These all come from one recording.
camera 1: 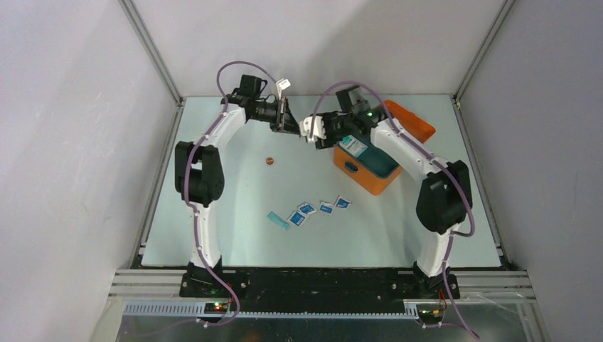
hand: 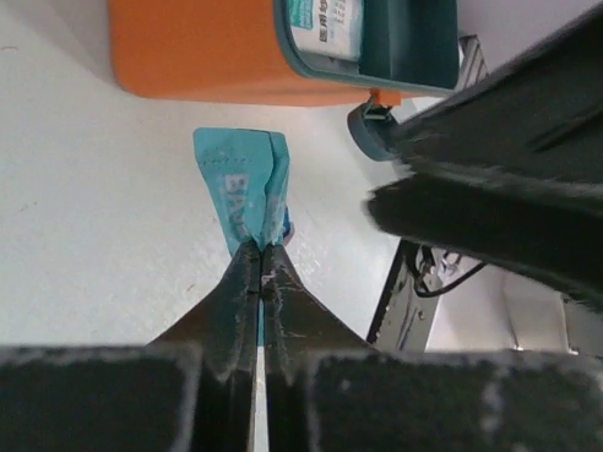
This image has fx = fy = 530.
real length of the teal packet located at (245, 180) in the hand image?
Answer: 0.030 m
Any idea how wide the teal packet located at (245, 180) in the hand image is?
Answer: 0.020 m
